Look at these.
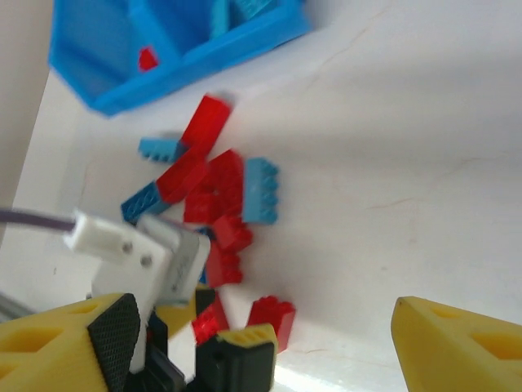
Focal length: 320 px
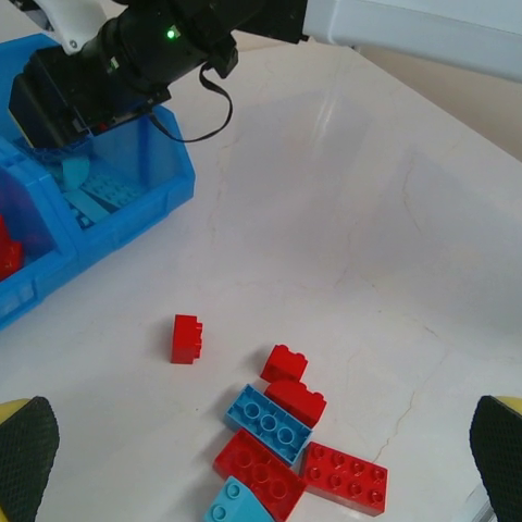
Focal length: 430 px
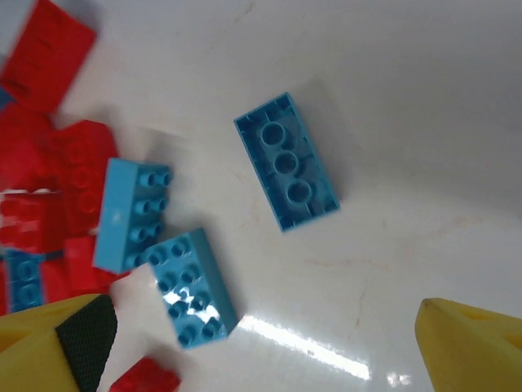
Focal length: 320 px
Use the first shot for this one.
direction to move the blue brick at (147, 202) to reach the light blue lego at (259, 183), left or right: right
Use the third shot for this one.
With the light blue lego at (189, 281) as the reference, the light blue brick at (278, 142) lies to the right in the picture.
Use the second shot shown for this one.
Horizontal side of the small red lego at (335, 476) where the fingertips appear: left
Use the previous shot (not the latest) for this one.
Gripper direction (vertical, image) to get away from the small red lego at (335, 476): up.
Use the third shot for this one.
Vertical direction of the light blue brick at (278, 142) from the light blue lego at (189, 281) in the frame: up
